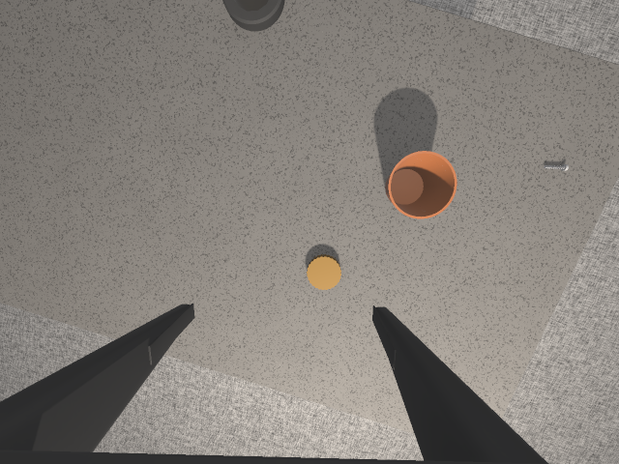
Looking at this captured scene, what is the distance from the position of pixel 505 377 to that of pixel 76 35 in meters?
0.902

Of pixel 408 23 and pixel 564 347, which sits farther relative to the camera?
pixel 564 347

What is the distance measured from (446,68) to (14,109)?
69.4 cm

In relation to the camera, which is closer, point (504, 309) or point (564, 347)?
point (504, 309)

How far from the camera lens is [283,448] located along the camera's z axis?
155.6 centimetres

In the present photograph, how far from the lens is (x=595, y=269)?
1.317 m

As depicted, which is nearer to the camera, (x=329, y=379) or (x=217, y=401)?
(x=329, y=379)

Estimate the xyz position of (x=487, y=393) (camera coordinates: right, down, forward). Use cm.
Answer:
(31.4, 28.5, 46.3)

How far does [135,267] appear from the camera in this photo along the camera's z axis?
46.3cm

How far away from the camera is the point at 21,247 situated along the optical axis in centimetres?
46.9

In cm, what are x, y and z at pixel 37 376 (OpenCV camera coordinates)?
(-162.6, 86.4, 157.4)

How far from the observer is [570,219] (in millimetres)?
414

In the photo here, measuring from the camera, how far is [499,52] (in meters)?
0.386

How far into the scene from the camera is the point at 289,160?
424 millimetres

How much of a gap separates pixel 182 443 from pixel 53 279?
1.656 meters

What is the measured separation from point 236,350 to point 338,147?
15.55 inches

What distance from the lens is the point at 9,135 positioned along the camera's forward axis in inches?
17.38
